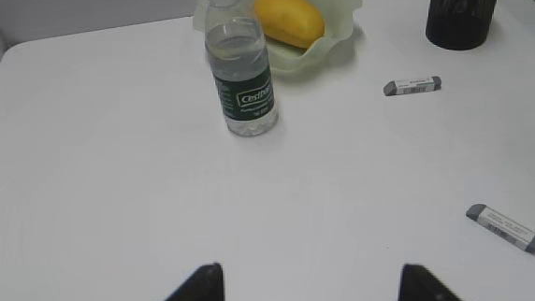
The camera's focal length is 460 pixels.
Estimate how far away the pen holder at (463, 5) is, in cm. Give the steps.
Real span ≈ 7.5 cm
Edge pixels: (430, 0), (493, 10)
Span in pixels = √((493 - 430)² + (10 - 0)²) = 64 px
Depth = focal length × real span / span in pixels = 460 × 7.5 / 64 = 53.9 cm
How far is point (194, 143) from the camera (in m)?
0.51
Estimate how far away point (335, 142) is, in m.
0.49
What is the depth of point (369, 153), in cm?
48.1
